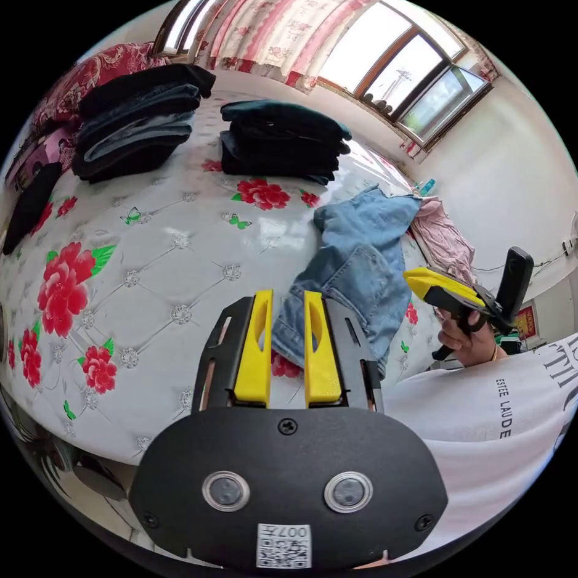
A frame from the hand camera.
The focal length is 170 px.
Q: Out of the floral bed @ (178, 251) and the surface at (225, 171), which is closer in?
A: The floral bed @ (178, 251).
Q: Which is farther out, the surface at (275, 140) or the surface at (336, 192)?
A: The surface at (336, 192).
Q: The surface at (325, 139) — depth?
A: About 48.2 centimetres.
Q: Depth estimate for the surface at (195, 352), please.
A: About 32.2 centimetres.
